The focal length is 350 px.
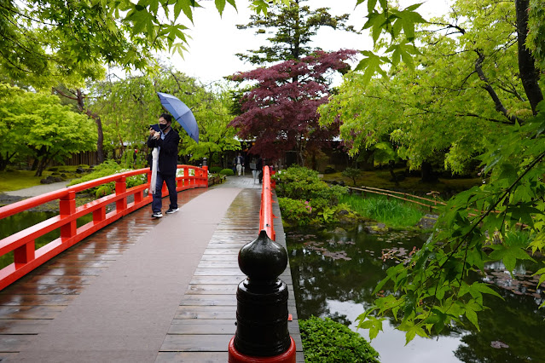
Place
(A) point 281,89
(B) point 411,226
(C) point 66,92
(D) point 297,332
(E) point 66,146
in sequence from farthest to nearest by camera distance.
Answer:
1. (C) point 66,92
2. (E) point 66,146
3. (A) point 281,89
4. (B) point 411,226
5. (D) point 297,332

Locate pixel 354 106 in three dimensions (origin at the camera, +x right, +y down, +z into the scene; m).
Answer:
(1.84, -1.67, 7.91)

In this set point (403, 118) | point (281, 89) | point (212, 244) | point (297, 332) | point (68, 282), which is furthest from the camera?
point (281, 89)

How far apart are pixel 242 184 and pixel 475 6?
14414 mm

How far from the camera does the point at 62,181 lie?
21.7 m

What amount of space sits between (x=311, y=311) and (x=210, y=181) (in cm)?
1213

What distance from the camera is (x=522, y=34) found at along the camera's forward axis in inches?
181

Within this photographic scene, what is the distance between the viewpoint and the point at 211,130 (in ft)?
72.9

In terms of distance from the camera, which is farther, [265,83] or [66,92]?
[66,92]

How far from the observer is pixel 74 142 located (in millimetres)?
23469

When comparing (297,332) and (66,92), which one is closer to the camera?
(297,332)

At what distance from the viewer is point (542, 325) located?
5.93m

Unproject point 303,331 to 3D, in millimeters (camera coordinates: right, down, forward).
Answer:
(434, 2114, 4980)

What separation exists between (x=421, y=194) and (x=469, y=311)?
16.9m

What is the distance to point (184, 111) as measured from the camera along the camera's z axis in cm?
782

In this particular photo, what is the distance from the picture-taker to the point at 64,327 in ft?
9.14

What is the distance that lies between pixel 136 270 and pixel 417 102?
6.23m

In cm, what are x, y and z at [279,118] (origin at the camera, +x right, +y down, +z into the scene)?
(27, -252, 1401)

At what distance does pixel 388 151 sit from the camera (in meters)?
19.1

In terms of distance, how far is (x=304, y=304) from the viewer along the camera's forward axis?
6688 mm

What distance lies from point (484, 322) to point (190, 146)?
1996 cm

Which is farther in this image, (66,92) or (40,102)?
(66,92)

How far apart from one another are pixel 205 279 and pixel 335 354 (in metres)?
2.00
